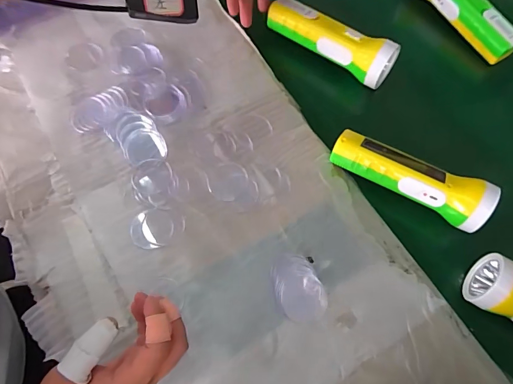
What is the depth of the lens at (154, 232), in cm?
36.1
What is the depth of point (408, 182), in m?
0.345
